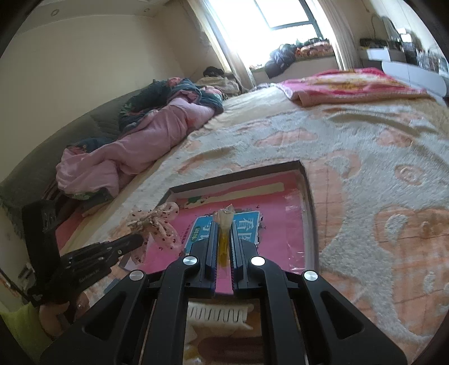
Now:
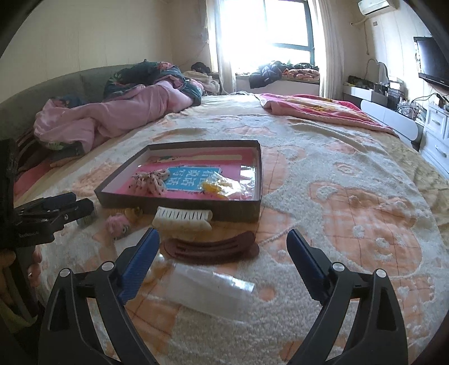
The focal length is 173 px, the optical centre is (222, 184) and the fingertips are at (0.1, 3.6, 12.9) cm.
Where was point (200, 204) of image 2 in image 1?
[237, 296]
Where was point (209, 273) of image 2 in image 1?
out of view
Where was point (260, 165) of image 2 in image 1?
[309, 199]
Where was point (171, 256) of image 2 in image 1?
[208, 360]
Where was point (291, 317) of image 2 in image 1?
out of view
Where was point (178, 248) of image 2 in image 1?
[214, 350]
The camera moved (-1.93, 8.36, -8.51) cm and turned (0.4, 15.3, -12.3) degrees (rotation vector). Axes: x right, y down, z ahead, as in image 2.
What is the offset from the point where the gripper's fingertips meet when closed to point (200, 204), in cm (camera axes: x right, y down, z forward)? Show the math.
In image 1: (237, 296)
Lens distortion: too large to triangulate
Estimated depth ≈ 22.3 cm
Right of the camera = (x − centre x) × depth / focal length = (200 − 222) × 22.3 / 173 = -2.8 cm
Down from the camera = (y − centre y) × depth / focal length = (204 − 184) × 22.3 / 173 = 2.6 cm
Offset = (right, down, depth) − fingertips = (-2.8, 2.6, 22.3) − (0.1, 3.6, 12.9) = (-2.9, -1.0, 9.4) cm
Between the fingers? no
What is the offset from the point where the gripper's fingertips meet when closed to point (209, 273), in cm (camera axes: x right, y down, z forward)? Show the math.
In image 1: out of view, so can't triangulate
Estimated depth ≈ 14.5 cm
Right of the camera ≈ -1.3 cm
Down from the camera ≈ 8.3 cm
Offset = (right, down, depth) − fingertips = (-1.3, 8.3, 14.5) − (0.1, 3.6, 12.9) = (-1.4, 4.7, 1.6) cm
Between the fingers? no
